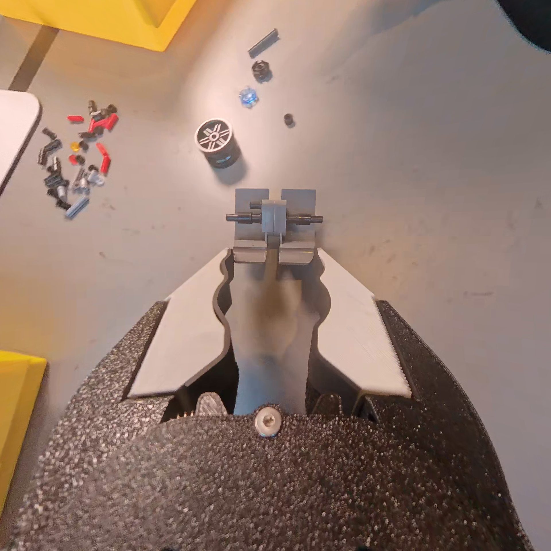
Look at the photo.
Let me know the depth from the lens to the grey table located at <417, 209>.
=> 15.9 centimetres, roughly.
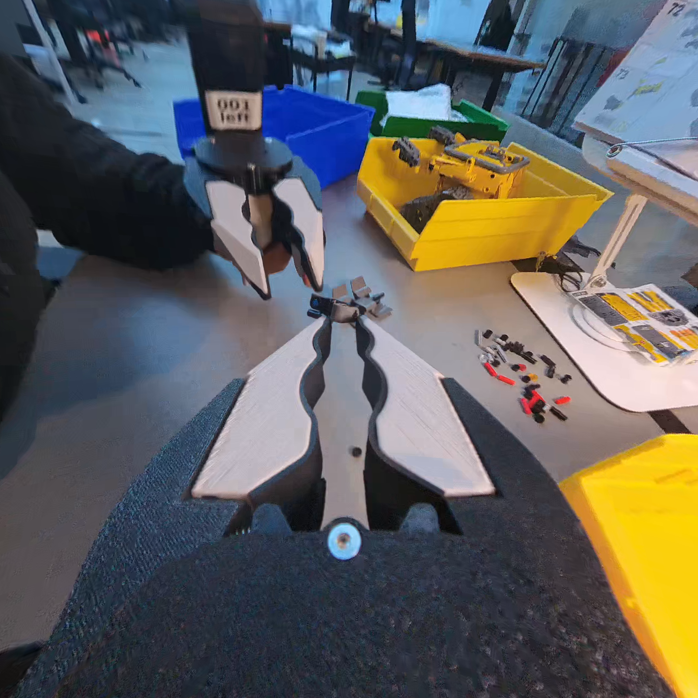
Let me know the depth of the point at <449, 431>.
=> 7.7 centimetres, roughly.
